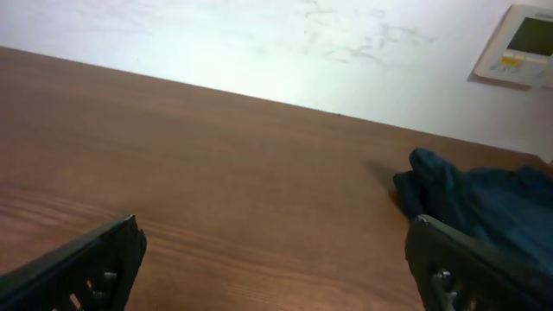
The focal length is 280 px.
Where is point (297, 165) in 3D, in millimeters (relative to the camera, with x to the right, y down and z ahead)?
(37, 17, 441)

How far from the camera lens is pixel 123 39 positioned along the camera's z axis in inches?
23.23

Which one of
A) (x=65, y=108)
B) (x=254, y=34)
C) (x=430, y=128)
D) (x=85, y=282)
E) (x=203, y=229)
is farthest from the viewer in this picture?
(x=430, y=128)

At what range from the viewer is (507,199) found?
0.30 metres

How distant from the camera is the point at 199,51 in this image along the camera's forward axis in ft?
1.92

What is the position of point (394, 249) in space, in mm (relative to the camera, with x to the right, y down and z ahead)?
(144, 113, 333)

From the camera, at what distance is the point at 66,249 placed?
68mm

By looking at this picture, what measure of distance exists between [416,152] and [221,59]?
41.9 cm

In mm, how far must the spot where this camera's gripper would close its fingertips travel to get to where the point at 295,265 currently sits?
214

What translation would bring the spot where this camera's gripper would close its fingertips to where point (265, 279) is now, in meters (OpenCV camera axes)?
(-0.008, 0.088, 0.179)

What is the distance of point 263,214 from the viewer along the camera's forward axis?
344mm

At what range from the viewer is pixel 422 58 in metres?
0.54

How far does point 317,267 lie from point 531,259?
19.4cm

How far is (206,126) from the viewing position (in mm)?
491

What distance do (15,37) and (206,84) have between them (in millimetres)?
434

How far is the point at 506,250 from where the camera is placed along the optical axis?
26.7 centimetres

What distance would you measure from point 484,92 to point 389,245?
17.18 inches

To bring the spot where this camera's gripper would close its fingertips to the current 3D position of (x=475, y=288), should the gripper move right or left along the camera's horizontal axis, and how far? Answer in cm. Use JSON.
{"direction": "right", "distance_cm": 4.8}

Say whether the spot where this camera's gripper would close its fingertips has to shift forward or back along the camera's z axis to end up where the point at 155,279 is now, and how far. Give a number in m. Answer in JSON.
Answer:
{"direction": "forward", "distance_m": 0.161}

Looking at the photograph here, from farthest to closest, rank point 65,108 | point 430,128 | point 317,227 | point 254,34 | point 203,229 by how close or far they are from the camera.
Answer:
point 430,128 → point 254,34 → point 65,108 → point 317,227 → point 203,229

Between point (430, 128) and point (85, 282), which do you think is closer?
point (85, 282)

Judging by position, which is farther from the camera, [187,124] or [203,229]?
[187,124]

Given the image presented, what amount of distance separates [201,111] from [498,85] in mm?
589

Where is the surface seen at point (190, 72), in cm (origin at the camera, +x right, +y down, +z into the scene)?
(-18.3, -17.9, 61.4)

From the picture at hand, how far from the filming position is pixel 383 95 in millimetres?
591

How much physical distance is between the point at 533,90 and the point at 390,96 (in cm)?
27.2

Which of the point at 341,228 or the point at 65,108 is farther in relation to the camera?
the point at 65,108
